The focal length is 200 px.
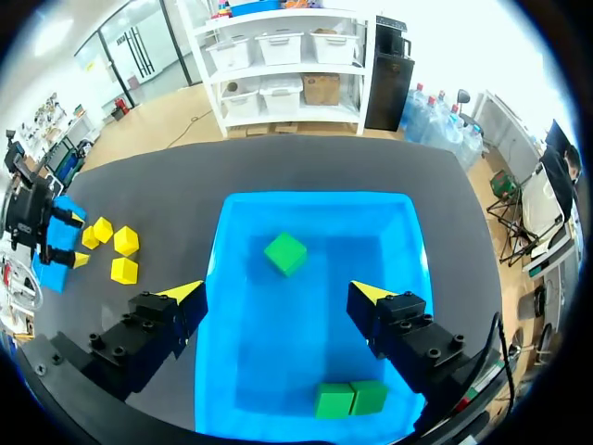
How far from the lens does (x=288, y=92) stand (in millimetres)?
1126

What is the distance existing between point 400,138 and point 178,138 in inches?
78.21

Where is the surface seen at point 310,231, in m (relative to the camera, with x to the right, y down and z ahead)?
(0.026, 0.015, 0.201)

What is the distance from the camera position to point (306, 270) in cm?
19.6

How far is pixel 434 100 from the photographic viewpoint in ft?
2.96

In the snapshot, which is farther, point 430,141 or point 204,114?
point 204,114

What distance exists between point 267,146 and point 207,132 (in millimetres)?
1571

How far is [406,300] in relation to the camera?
0.07 m

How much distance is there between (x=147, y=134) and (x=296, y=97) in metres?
1.84

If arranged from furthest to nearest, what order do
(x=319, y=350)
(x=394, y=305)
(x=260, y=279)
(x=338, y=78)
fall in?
(x=338, y=78) > (x=260, y=279) > (x=319, y=350) > (x=394, y=305)

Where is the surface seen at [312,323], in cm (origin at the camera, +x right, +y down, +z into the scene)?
(2.6, 10.3, 16.8)

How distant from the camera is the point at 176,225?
0.25 metres

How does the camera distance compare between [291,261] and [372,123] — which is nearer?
[291,261]

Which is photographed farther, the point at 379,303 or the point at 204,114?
the point at 204,114

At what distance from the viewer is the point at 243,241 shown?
0.20 meters

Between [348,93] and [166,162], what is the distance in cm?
157.2

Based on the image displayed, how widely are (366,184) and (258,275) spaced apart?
0.598 feet

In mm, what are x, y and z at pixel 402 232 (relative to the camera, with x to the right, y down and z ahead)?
(106, 14, 154)

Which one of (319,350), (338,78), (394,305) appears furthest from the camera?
(338,78)

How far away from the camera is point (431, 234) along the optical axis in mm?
203

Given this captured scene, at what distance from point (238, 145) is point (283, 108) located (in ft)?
3.77

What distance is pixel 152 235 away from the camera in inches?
9.59

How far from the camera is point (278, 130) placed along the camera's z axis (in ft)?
4.60
